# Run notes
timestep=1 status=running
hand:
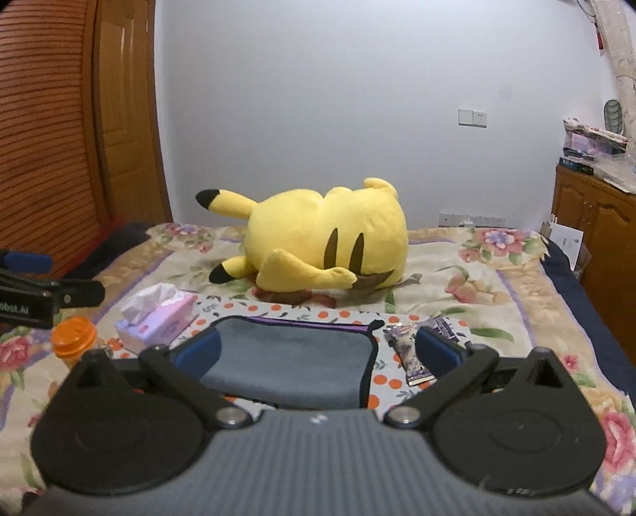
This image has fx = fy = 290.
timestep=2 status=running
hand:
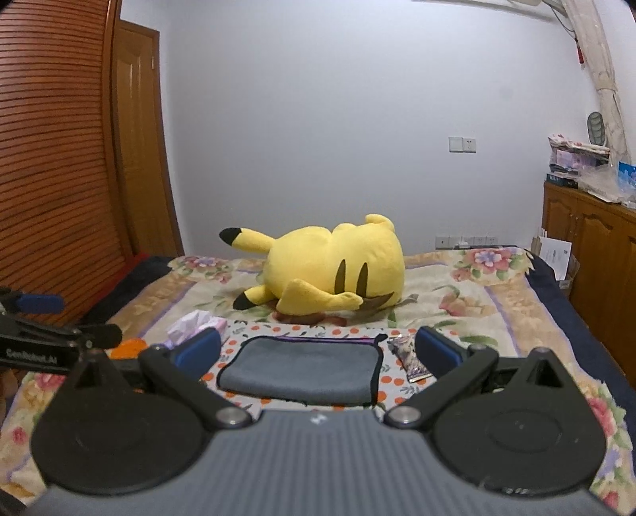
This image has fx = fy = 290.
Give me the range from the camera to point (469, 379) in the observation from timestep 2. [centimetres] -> 6.8 cm
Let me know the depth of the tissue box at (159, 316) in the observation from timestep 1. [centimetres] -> 47.6 cm
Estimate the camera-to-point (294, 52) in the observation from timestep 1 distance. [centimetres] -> 137.0 cm
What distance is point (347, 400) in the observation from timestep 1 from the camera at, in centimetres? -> 35.6 cm
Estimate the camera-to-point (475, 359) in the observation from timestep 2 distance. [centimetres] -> 7.8 cm
